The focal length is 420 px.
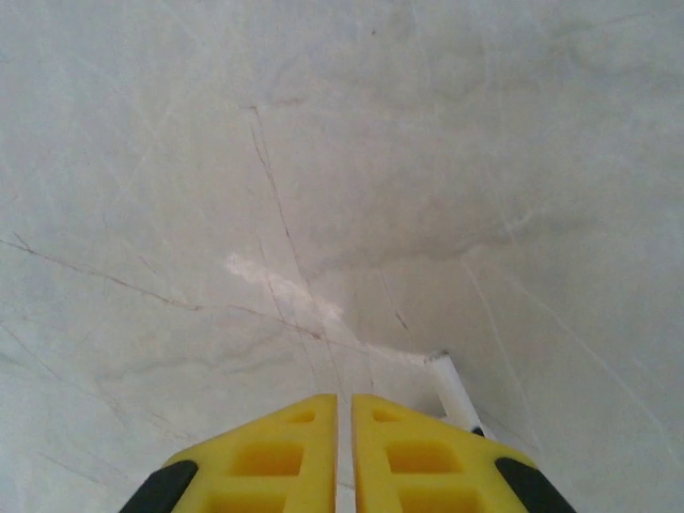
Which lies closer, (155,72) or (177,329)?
(155,72)

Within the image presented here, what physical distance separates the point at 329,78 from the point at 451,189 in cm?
3.4

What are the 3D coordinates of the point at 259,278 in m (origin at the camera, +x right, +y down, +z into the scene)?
(-0.020, 0.005, 0.110)

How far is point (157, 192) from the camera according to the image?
0.357ft

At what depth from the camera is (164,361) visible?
0.432 ft

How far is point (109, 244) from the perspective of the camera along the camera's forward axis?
0.394ft

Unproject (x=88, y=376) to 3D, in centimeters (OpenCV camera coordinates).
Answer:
(-8.7, 4.2, 14.6)

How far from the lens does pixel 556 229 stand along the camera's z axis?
84 mm

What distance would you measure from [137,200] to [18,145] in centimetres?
4.0

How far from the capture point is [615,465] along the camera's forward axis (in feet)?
0.33

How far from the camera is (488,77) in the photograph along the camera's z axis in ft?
0.26

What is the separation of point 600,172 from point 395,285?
0.154ft

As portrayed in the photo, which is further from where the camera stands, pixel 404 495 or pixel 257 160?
pixel 257 160

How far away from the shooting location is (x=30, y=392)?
0.16 m

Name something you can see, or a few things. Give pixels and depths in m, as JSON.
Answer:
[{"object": "pale worktop", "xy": [321, 150], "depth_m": 0.092}]

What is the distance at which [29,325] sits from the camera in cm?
14.5

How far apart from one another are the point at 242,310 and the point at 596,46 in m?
0.10

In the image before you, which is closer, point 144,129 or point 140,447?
point 144,129
